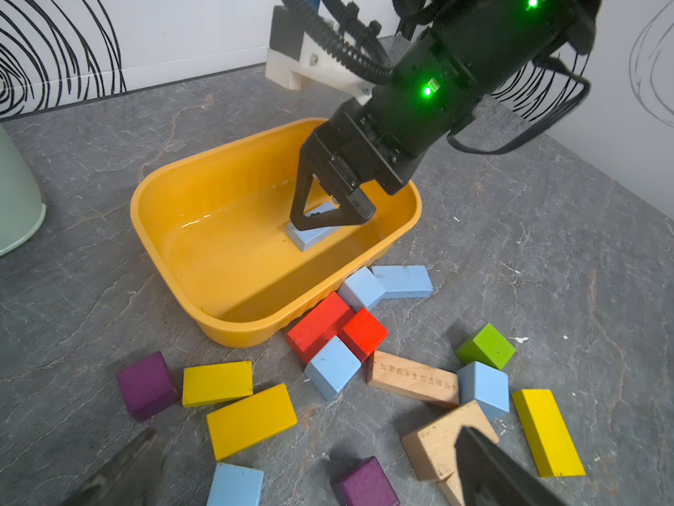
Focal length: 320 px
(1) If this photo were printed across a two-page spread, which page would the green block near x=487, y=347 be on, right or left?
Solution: right
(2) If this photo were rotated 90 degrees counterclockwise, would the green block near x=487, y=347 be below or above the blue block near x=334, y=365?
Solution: above
